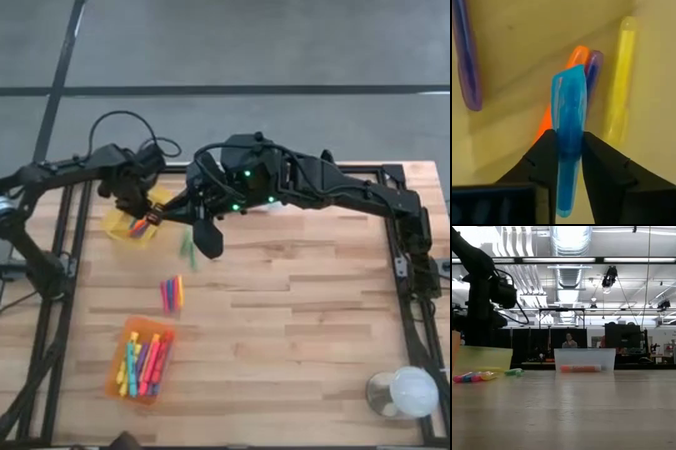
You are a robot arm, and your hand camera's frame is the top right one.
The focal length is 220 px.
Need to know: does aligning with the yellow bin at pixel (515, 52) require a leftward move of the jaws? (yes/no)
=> yes
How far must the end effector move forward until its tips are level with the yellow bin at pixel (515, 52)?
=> 4.9 centimeters
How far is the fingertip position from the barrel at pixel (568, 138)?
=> 1.3 centimeters
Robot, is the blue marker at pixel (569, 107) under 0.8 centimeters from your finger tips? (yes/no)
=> no
